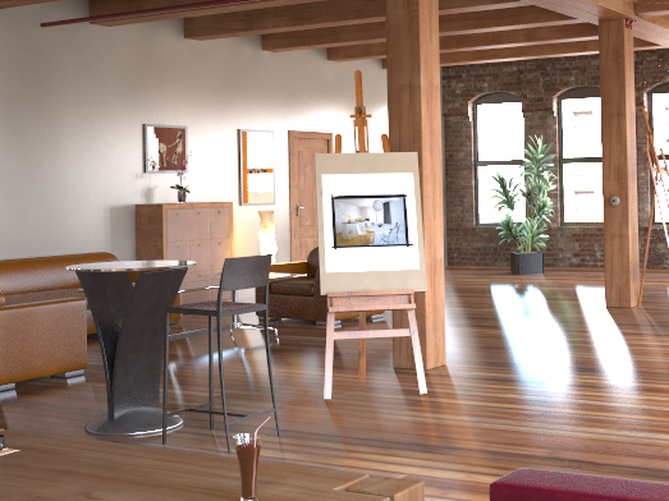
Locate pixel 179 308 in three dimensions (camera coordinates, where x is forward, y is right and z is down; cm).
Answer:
(606, -81, 30)

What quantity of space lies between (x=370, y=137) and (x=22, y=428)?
1052 cm

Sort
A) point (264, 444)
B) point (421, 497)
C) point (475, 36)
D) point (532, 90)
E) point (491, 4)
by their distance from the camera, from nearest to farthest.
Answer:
point (421, 497)
point (264, 444)
point (491, 4)
point (475, 36)
point (532, 90)

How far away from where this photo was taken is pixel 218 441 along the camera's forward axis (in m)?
6.15

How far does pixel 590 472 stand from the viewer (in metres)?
5.20

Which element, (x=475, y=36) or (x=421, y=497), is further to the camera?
(x=475, y=36)

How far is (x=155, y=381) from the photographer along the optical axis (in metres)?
6.74

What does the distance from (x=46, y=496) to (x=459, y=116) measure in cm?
1578

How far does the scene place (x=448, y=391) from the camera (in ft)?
24.2

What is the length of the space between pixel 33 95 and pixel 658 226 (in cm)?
938

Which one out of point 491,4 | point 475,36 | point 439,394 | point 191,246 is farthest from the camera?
point 475,36

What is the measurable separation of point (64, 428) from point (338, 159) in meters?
2.41

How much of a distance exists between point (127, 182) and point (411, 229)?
18.9ft

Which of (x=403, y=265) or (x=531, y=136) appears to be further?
(x=531, y=136)

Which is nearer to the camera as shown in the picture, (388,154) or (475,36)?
(388,154)

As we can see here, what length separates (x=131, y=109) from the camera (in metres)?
12.5

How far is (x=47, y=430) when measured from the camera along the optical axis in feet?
21.7

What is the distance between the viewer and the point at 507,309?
12.1 m

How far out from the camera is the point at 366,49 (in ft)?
50.1

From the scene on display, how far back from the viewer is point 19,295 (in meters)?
10.6

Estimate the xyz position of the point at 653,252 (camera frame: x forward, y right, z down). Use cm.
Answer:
(1662, 474, 4)

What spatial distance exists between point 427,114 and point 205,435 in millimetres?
3074

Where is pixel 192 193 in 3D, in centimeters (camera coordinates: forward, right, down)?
(1340, -165, -67)
